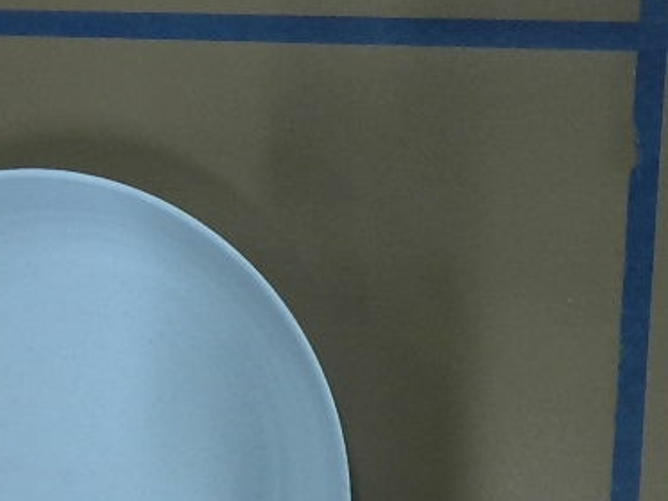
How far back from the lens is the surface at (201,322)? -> Roughly 304 millimetres.
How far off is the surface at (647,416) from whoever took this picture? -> Roughly 285 millimetres from the viewpoint.
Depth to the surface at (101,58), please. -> Depth: 315 millimetres.
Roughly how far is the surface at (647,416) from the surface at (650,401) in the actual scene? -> That's roughly 5 millimetres.
